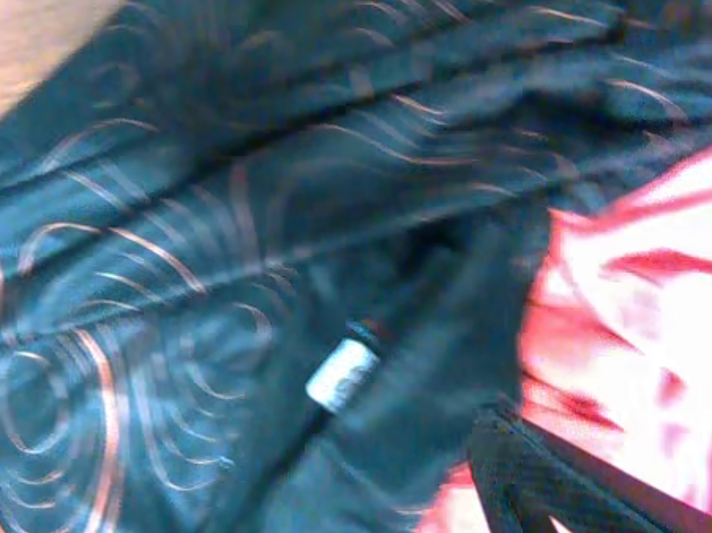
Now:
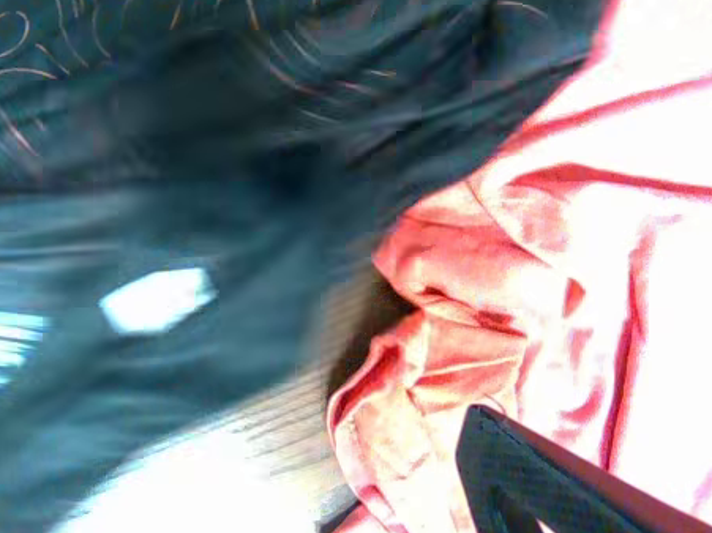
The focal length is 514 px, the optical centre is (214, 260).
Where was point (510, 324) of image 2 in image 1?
[596, 410]
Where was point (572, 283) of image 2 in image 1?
[668, 374]
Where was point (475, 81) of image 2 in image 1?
[573, 161]
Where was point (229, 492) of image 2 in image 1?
out of view
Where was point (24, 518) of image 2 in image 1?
out of view
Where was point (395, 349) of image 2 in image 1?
hidden
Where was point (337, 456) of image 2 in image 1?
out of view
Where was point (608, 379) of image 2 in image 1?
[703, 477]
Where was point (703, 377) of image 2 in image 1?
out of view
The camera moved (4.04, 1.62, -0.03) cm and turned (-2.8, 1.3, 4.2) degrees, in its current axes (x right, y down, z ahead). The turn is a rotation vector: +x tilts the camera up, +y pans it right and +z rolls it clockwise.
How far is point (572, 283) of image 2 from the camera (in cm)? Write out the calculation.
Match in image 1: (668, 374)
Lens distortion: small
With the camera's turn undone = (668, 374) rotated by (2.8, -1.3, -4.2) degrees = (650, 314)
Disparity in x = 650 - 572 = 78 px
Pixels from centre = 650 - 214 = 436 px
Depth = (focal length * move right - pixels from centre * move ahead) / disparity = (514 * 4.04 - 436 * (-0.03)) / 78 = (2076.56 - (-13.08)) / 78 = 2089.64 / 78 = 26.8 cm
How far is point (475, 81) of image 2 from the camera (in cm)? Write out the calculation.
Match in image 1: (573, 161)
Lens distortion: small
With the camera's turn undone = (573, 161) rotated by (2.8, -1.3, -4.2) degrees = (551, 111)
Disparity in x = 551 - 475 = 76 px
Pixels from centre = 551 - 214 = 337 px
Depth = (focal length * move right - pixels from centre * move ahead) / disparity = (514 * 4.04 - 337 * (-0.03)) / 76 = (2076.56 - (-10.11)) / 76 = 2086.67 / 76 = 27.5 cm
